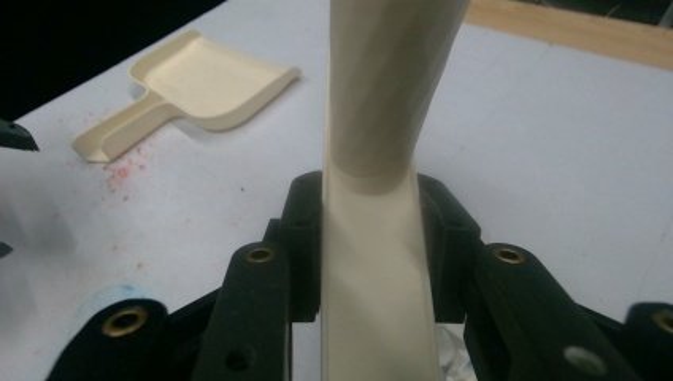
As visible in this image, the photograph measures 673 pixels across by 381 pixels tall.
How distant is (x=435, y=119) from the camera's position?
26.8 cm

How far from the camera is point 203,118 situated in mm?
287

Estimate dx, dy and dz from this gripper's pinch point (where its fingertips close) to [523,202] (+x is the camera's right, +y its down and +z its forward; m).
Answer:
(0.106, 0.001, 0.099)

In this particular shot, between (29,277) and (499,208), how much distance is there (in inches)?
12.52

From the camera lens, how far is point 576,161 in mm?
224

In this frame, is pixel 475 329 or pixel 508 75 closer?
pixel 475 329

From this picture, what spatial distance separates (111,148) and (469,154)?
0.291 meters

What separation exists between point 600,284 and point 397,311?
15.9 centimetres

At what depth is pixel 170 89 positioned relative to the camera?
35.5 centimetres

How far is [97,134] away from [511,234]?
0.332m

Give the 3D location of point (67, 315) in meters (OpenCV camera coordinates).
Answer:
(-0.168, 0.078, 0.214)

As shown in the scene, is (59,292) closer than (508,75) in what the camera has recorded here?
Yes

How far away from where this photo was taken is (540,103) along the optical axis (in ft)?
0.853

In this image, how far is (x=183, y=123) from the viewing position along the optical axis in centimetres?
31.6

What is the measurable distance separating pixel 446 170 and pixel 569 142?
0.086 meters

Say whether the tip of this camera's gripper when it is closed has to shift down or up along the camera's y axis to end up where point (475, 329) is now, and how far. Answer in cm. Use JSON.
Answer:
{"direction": "down", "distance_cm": 2.3}

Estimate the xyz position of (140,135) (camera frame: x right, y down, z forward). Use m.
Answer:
(-0.175, -0.049, 0.307)

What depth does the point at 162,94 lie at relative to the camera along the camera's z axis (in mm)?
352

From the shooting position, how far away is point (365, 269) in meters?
0.082

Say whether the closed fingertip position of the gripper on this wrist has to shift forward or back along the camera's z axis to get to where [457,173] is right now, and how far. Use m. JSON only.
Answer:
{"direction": "forward", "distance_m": 0.120}

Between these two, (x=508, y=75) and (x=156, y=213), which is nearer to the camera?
(x=156, y=213)

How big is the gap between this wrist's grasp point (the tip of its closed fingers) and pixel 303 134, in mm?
180

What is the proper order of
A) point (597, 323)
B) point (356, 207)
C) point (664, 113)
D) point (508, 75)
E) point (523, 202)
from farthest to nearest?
point (508, 75), point (664, 113), point (523, 202), point (356, 207), point (597, 323)

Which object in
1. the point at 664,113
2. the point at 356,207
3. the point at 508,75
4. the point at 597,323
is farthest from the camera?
the point at 508,75

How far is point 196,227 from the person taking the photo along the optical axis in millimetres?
240

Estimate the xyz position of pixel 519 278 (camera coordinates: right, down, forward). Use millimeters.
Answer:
(35, 17, 64)

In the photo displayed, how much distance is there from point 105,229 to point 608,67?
0.408 meters
